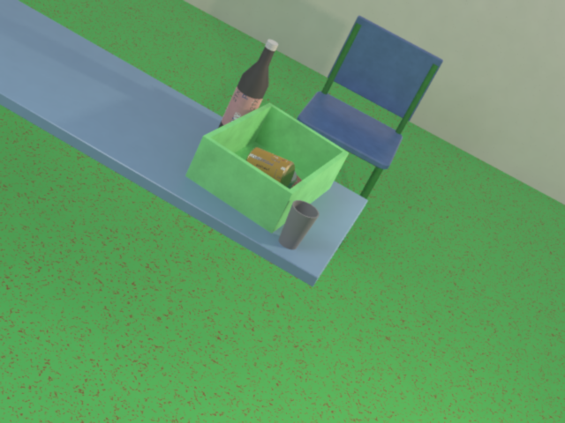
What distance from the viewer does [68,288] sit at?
3.36 m

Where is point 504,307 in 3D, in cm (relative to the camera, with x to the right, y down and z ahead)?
(102.0, 44.4, 455.2)

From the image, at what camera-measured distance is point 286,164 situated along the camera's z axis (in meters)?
2.45

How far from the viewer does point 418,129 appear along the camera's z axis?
593.6 cm

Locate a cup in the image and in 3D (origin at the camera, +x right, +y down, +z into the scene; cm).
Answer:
[297,224], at (3.6, 3.0, 231.1)

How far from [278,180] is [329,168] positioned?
16.9 cm

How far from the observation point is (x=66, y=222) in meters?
3.66

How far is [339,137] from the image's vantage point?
416.8cm

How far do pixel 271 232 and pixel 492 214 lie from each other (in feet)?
10.51

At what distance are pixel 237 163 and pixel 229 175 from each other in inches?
1.58

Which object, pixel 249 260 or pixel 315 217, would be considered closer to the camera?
pixel 315 217

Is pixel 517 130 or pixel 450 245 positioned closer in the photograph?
pixel 450 245

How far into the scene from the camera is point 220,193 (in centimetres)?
240.6

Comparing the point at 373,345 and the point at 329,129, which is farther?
the point at 329,129

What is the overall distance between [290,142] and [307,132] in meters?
0.06

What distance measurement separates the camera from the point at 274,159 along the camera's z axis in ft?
8.06

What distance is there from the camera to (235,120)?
2.52 m

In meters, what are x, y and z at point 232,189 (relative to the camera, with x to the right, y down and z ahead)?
(-0.120, -0.054, 2.388)
